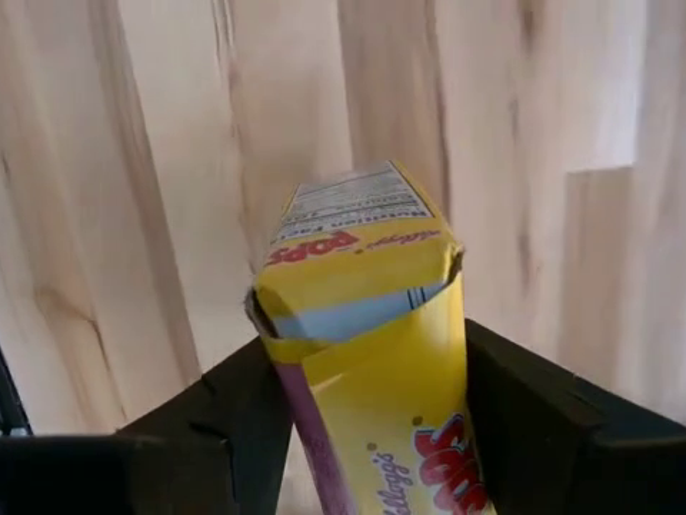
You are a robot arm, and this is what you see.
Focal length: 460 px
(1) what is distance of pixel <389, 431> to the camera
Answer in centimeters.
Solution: Approximately 8.1 cm.
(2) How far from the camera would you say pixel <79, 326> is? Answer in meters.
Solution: Somewhere near 0.225 m.
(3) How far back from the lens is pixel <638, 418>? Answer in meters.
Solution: Around 0.061 m.
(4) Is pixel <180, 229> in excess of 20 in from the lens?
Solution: No.
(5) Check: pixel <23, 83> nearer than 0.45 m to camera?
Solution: Yes.
